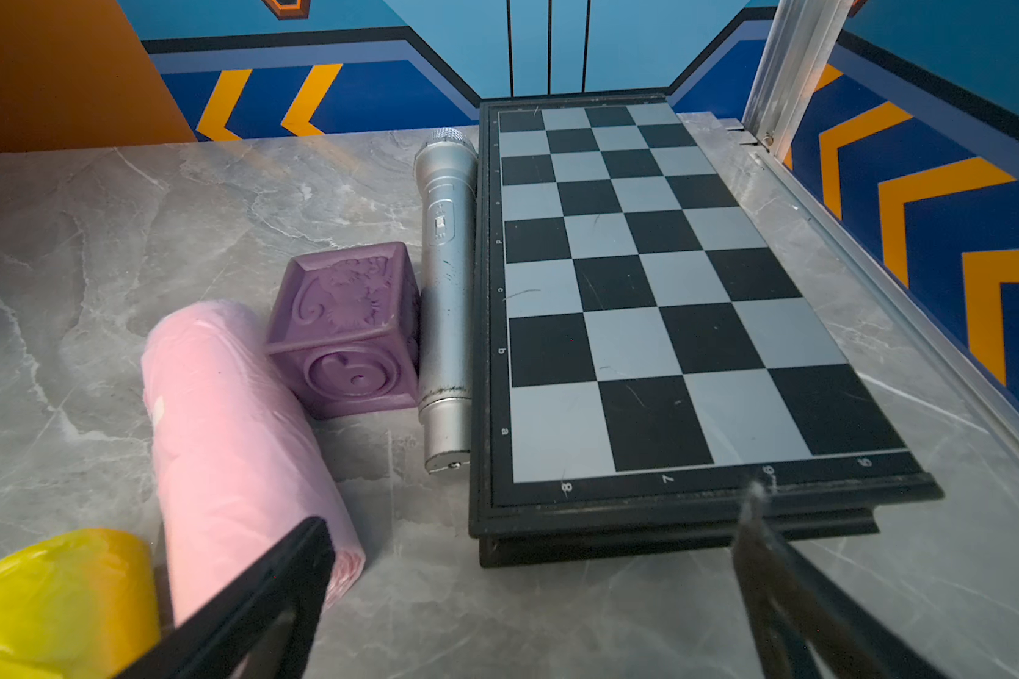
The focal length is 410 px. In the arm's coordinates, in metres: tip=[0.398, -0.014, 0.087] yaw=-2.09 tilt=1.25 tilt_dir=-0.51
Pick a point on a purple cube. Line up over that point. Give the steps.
Purple cube: pixel (343, 326)
Spot straight below the gripper: (536, 613)
Gap right in the picture ≈ -0.079 m
Gap up in the picture ≈ 0.084 m
Picture right, in the arm's axes = (cos(yaw), sin(yaw)) = (cos(-2.09), sin(-2.09)) = (-0.496, -0.868)
Picture up, in the arm's axes = (-sin(yaw), cos(yaw)) = (0.868, -0.496)
Move = gap right · picture right + gap up · picture up = -0.079 · (-0.496, -0.868) + 0.084 · (0.868, -0.496) = (0.112, 0.027) m
Goal = tip + move = (0.398, -0.014) + (0.112, 0.027) = (0.510, 0.013) m
Distance to move = √(0.112² + 0.027²) = 0.115 m
Lined up before moving (within 0.02 m)? 0.115 ≥ 0.02, so no
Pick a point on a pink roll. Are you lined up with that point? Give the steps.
Pink roll: pixel (242, 471)
Spot straight below the gripper: (536, 613)
Gap right in the picture ≈ -0.098 m
Gap up in the picture ≈ 0.029 m
Picture right, in the arm's axes = (cos(yaw), sin(yaw)) = (cos(-2.09), sin(-2.09)) = (-0.496, -0.868)
Picture up, in the arm's axes = (-sin(yaw), cos(yaw)) = (0.868, -0.496)
Move = gap right · picture right + gap up · picture up = -0.098 · (-0.496, -0.868) + 0.029 · (0.868, -0.496) = (0.074, 0.071) m
Goal = tip + move = (0.398, -0.014) + (0.074, 0.071) = (0.472, 0.057) m
Distance to move = √(0.074² + 0.071²) = 0.103 m
Lined up (within 0.02 m)? 0.103 ≥ 0.02, so no
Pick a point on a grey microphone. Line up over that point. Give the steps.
Grey microphone: pixel (445, 158)
Spot straight below the gripper: (536, 613)
Gap right in the picture ≈ -0.060 m
Gap up in the picture ≈ 0.232 m
Picture right, in the arm's axes = (cos(yaw), sin(yaw)) = (cos(-2.09), sin(-2.09)) = (-0.496, -0.868)
Picture up, in the arm's axes = (-sin(yaw), cos(yaw)) = (0.868, -0.496)
Move = gap right · picture right + gap up · picture up = -0.060 · (-0.496, -0.868) + 0.232 · (0.868, -0.496) = (0.231, -0.063) m
Goal = tip + move = (0.398, -0.014) + (0.231, -0.063) = (0.629, -0.077) m
Distance to move = √(0.231² + (-0.063)²) = 0.239 m
Lined up before moving (within 0.02 m)? 0.239 ≥ 0.02, so no
